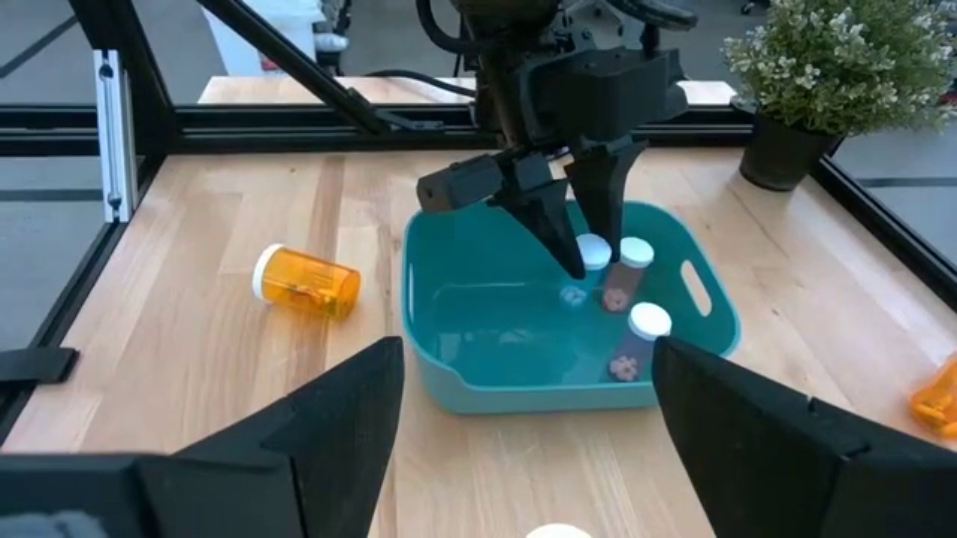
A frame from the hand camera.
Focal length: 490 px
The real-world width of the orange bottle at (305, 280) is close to 1.7 inches.
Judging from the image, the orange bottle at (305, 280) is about 2.9 inches long.
